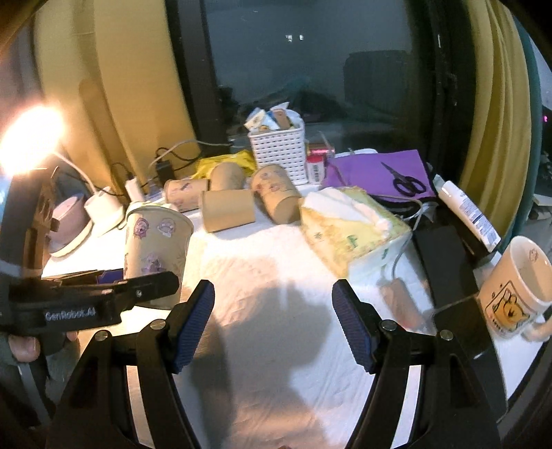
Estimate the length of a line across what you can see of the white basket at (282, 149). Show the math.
Real size: about 9.5 cm
Edges: (256, 163), (305, 151)
Size in pixels = sqrt((305 - 256)^2 + (163 - 151)^2) = 50 px
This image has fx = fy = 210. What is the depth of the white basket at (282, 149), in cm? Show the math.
Depth = focal length * real size / size in pixels = 210 * 9.5 / 50 = 39.9 cm
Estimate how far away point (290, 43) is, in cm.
41.6
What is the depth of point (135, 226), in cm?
15.9
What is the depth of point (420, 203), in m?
0.249
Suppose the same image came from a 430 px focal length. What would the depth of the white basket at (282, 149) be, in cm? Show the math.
Depth = focal length * real size / size in pixels = 430 * 9.5 / 50 = 81.7 cm
